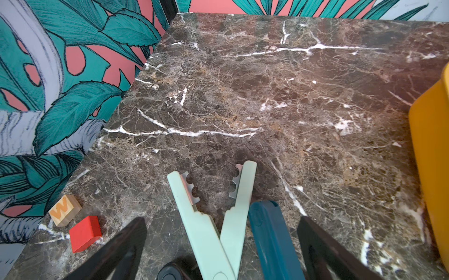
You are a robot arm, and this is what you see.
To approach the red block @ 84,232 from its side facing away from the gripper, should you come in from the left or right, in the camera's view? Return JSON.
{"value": "left"}
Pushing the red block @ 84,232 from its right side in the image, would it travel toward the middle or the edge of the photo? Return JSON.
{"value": "the edge"}
